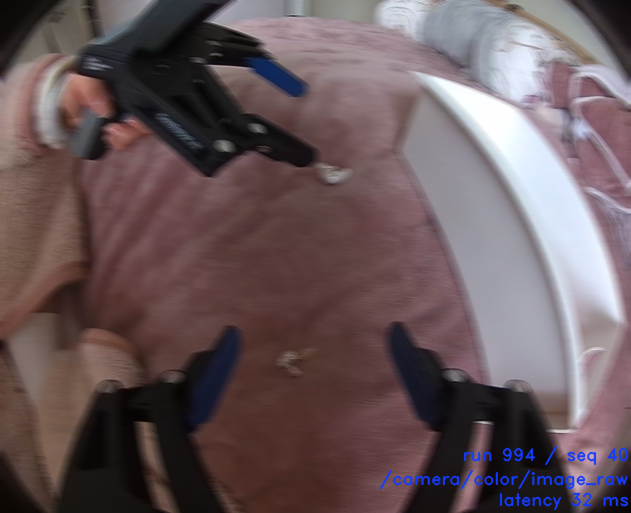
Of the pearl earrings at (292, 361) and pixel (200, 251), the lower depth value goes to the pearl earrings at (292, 361).
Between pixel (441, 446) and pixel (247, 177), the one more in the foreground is pixel (441, 446).
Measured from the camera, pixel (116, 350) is 4.7 inches away.
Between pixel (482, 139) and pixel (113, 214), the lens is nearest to pixel (482, 139).
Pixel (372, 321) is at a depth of 6.6 inches.
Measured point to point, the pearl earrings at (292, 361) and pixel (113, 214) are 8.5 inches apart.
